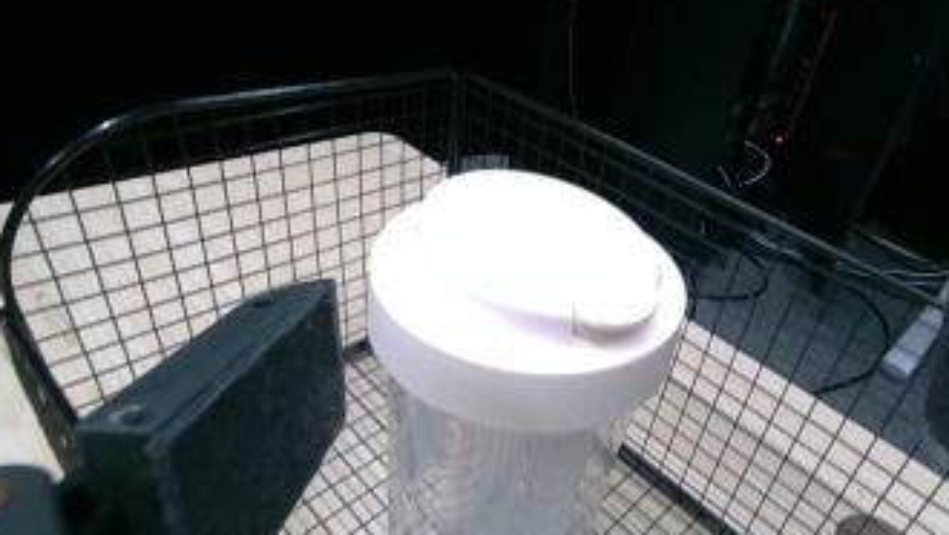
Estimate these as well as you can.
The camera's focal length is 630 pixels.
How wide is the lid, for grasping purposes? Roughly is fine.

Roughly 8 cm.

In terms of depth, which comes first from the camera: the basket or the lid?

The lid.

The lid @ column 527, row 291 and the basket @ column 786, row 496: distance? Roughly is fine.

Roughly 26 cm.

